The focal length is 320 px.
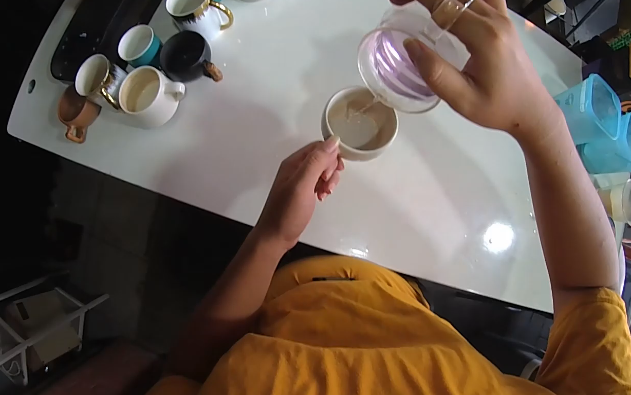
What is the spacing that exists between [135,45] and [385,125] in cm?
42.9

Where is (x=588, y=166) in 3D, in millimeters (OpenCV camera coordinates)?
(572, -75, 478)

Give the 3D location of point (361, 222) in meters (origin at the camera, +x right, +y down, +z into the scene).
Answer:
(0.070, 0.038, 0.480)

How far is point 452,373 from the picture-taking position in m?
0.208

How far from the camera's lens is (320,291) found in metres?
0.354

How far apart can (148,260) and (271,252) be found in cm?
139.3

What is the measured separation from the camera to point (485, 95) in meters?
0.183

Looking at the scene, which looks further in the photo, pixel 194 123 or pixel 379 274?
pixel 194 123

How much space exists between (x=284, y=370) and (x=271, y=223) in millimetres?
136

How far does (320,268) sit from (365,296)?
0.099 meters

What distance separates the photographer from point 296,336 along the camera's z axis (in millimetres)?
291

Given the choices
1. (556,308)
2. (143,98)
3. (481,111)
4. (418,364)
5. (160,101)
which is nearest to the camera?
(481,111)

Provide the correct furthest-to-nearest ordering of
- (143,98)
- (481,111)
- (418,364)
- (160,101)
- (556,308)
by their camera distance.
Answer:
(143,98) → (160,101) → (556,308) → (418,364) → (481,111)

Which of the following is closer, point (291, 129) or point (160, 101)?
point (160, 101)

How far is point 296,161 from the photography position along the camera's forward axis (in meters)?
0.310

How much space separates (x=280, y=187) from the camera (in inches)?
12.01

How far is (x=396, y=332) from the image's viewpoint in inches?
11.55

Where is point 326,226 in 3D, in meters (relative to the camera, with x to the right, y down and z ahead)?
(0.017, 0.044, 0.481)

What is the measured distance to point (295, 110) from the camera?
0.487 m

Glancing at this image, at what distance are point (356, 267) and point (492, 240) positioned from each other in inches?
9.83

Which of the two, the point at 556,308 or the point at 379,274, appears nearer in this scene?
the point at 556,308

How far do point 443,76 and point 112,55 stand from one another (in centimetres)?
53.0

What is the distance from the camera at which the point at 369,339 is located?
286 mm
